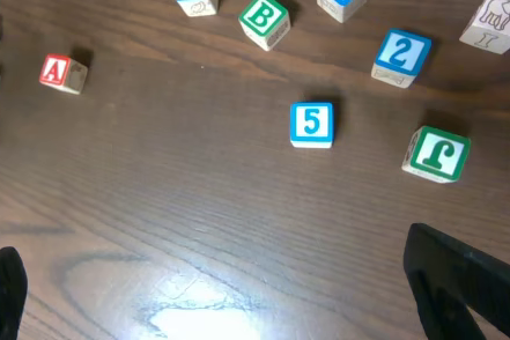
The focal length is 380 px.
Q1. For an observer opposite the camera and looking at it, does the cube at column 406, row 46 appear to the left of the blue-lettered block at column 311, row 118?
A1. yes

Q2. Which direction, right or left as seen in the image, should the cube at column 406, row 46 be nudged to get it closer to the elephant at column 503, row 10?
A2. right

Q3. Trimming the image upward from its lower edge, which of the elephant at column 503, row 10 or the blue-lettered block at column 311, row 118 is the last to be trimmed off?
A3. the elephant

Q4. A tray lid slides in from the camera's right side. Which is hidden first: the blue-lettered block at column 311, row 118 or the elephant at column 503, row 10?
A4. the elephant

